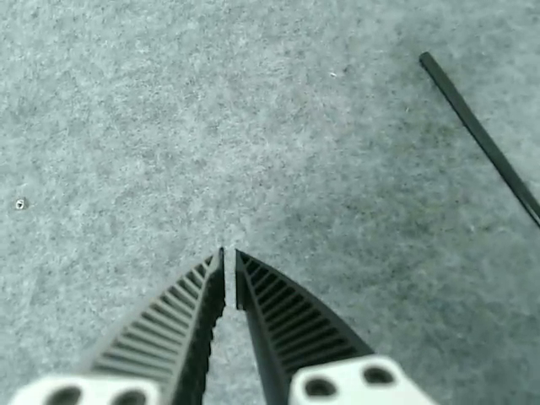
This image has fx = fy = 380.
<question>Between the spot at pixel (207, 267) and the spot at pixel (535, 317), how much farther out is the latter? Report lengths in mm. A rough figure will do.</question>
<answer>~28 millimetres</answer>
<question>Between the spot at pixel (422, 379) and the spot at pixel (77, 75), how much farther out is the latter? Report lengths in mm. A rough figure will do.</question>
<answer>~70 millimetres</answer>
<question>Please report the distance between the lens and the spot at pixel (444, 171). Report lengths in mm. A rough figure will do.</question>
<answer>~162 millimetres</answer>
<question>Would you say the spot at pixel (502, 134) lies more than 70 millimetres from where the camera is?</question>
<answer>Yes</answer>
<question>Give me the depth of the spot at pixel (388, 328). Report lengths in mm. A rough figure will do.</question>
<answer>~153 millimetres</answer>
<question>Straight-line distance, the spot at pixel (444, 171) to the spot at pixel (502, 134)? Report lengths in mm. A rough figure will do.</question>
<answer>~28 millimetres</answer>
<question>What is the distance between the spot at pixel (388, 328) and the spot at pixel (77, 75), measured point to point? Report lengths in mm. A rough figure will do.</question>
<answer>~208 millimetres</answer>
